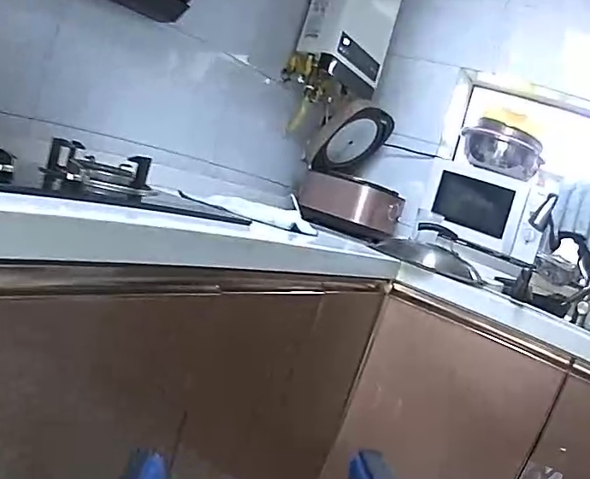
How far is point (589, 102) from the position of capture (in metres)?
1.508

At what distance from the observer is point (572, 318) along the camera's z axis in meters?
1.310

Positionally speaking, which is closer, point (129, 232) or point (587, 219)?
point (129, 232)

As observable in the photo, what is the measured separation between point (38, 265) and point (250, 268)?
0.324 metres

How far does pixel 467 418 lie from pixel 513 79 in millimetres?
1164

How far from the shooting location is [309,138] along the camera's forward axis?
5.758 feet

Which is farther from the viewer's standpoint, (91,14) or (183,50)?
(183,50)

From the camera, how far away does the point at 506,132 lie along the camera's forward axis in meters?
1.596

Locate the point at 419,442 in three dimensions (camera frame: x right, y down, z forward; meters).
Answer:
(0.293, 0.458, 1.119)

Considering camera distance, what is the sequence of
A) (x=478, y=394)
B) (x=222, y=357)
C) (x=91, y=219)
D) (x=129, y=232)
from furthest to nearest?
(x=478, y=394) → (x=222, y=357) → (x=129, y=232) → (x=91, y=219)

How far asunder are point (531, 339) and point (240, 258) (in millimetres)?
686

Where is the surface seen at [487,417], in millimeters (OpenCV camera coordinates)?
(429, 374, 1048)

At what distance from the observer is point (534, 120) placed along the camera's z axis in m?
1.654

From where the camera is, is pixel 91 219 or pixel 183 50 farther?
pixel 183 50

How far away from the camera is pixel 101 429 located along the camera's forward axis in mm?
567

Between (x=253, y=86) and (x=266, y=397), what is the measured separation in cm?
93.7

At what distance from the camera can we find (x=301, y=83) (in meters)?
1.629

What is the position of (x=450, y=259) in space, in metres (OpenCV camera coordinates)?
(0.374, 0.040, 1.232)

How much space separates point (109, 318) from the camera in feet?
1.759

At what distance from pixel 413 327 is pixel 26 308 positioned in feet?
2.946

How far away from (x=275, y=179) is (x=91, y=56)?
2.573 feet

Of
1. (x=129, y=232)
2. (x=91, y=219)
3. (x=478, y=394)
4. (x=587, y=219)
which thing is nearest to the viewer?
(x=91, y=219)

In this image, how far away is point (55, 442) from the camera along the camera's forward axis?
1.673ft
